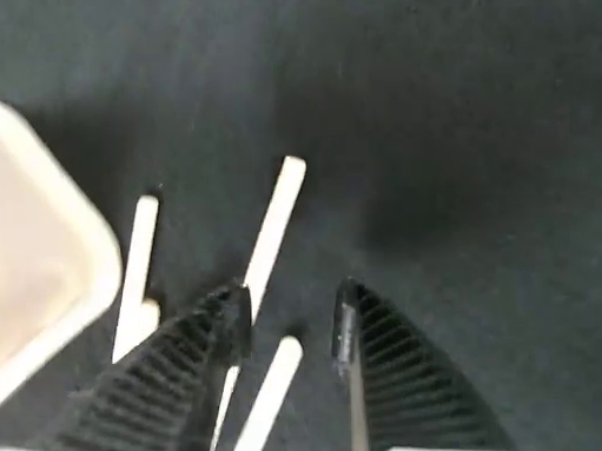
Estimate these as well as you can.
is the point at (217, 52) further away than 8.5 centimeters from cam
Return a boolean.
true

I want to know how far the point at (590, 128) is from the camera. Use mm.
Around 119 millimeters.

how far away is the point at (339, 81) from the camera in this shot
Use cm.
It's roughly 12.9 centimeters from the lens.

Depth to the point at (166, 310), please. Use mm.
159 millimeters or so.

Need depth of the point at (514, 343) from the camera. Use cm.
13.7 centimeters from the camera.

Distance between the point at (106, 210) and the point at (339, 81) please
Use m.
My estimate is 0.077 meters.

